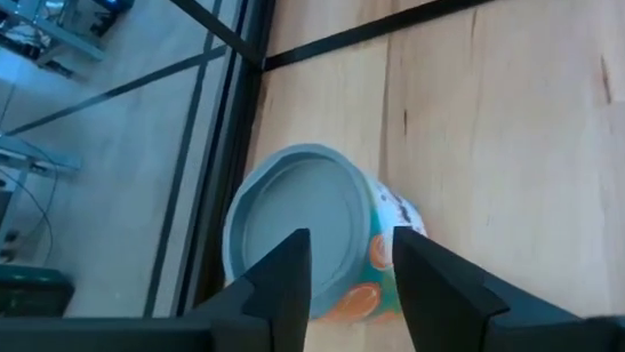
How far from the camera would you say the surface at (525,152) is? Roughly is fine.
15cm

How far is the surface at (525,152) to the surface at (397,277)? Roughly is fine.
9cm

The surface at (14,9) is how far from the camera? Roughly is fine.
218cm

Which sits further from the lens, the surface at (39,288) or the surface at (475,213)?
the surface at (39,288)

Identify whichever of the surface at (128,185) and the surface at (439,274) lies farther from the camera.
the surface at (128,185)

